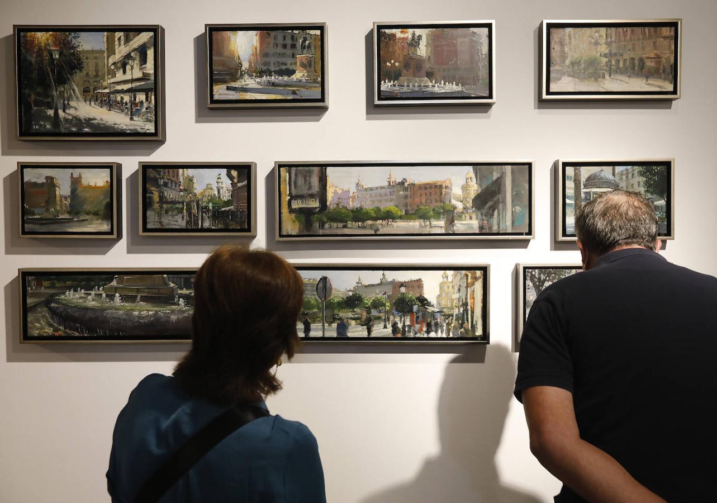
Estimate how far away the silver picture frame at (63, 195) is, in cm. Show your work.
Opposite edges: (19, 200), (121, 200)
Actual span ≈ 36.6 cm
Span in pixels = 121 - 19 = 102 px
Focal length ≈ 480 px
Distance from the camera = focal length * actual span / span in pixels = 480 * 36.6 / 102 = 172.2 cm
